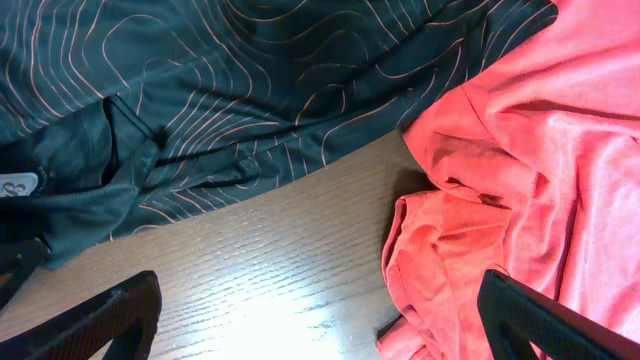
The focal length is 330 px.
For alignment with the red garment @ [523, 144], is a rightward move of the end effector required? Yes
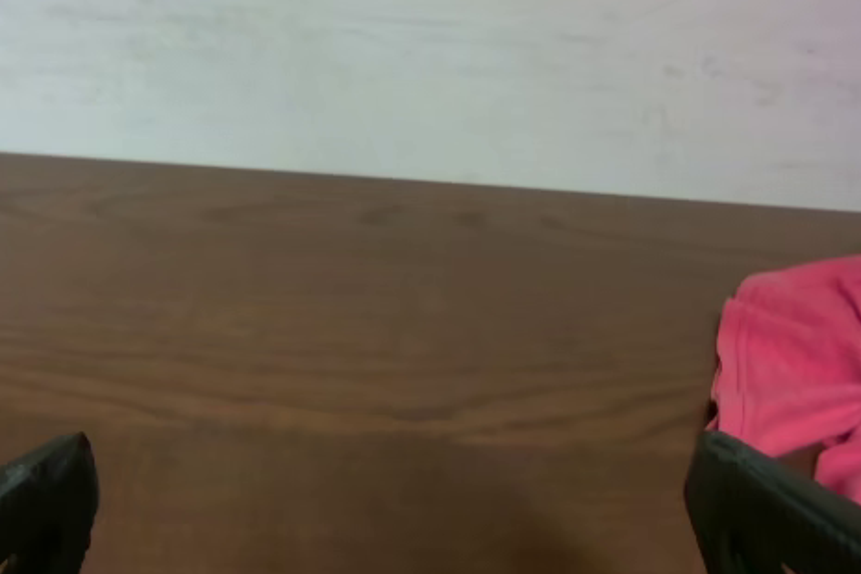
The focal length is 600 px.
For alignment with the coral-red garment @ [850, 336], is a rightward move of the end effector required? Yes
